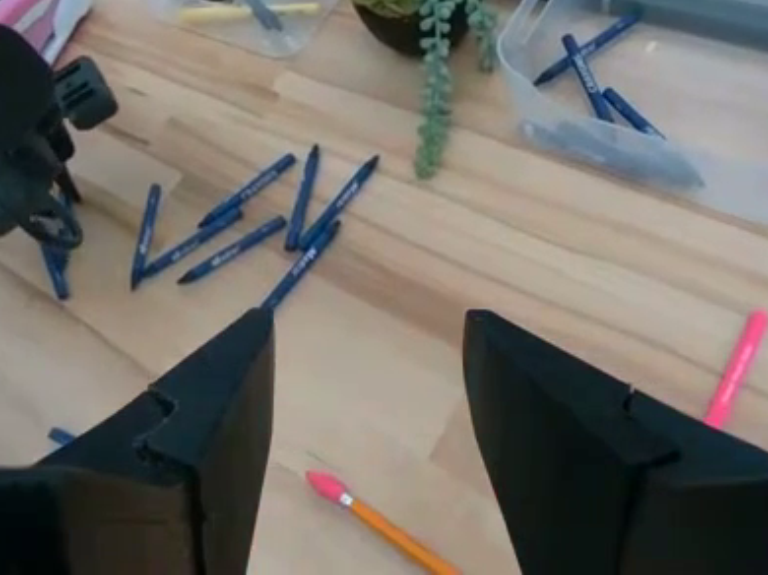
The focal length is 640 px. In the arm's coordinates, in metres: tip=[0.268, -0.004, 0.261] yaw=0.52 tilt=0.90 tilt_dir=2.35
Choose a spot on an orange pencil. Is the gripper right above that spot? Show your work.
Orange pencil: pixel (327, 485)
Going straight down, the gripper lands at: (498, 497)
Error right in the picture ≈ -0.092 m
Error up in the picture ≈ 0.008 m
Picture right, in the arm's axes = (cos(yaw), sin(yaw)) = (cos(0.52), sin(0.52)) = (0.868, 0.497)
Picture up, in the arm's axes = (-sin(yaw), cos(yaw)) = (-0.497, 0.868)
Move = error right * picture right + error up * picture up = -0.092 * (0.868, 0.497) + 0.008 * (-0.497, 0.868) = (-0.084, -0.039) m
New position = tip + move = (0.268, -0.004) + (-0.084, -0.039) = (0.184, -0.043) m
Distance to move = sqrt((-0.084)^2 + (-0.039)^2) = 0.093 m
Lined up (within 0.02 m)? 0.093 >= 0.02, so no
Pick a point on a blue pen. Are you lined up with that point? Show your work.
Blue pen: pixel (284, 162)
Going straight down, the gripper lands at: (498, 497)
Error right in the picture ≈ -0.126 m
Error up in the picture ≈ 0.236 m
Picture right, in the arm's axes = (cos(yaw), sin(yaw)) = (cos(0.52), sin(0.52)) = (0.868, 0.497)
Picture up, in the arm's axes = (-sin(yaw), cos(yaw)) = (-0.497, 0.868)
Move = error right * picture right + error up * picture up = -0.126 * (0.868, 0.497) + 0.236 * (-0.497, 0.868) = (-0.227, 0.142) m
New position = tip + move = (0.268, -0.004) + (-0.227, 0.142) = (0.041, 0.138) m
Distance to move = sqrt((-0.227)^2 + 0.142^2) = 0.268 m
Lined up (within 0.02 m)? 0.268 >= 0.02, so no
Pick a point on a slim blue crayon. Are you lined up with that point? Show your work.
Slim blue crayon: pixel (262, 233)
Going straight down, the gripper lands at: (498, 497)
Error right in the picture ≈ -0.140 m
Error up in the picture ≈ 0.178 m
Picture right, in the arm's axes = (cos(yaw), sin(yaw)) = (cos(0.52), sin(0.52)) = (0.868, 0.497)
Picture up, in the arm's axes = (-sin(yaw), cos(yaw)) = (-0.497, 0.868)
Move = error right * picture right + error up * picture up = -0.140 * (0.868, 0.497) + 0.178 * (-0.497, 0.868) = (-0.210, 0.085) m
New position = tip + move = (0.268, -0.004) + (-0.210, 0.085) = (0.058, 0.081) m
Distance to move = sqrt((-0.210)^2 + 0.085^2) = 0.227 m
Lined up (within 0.02 m)? 0.227 >= 0.02, so no
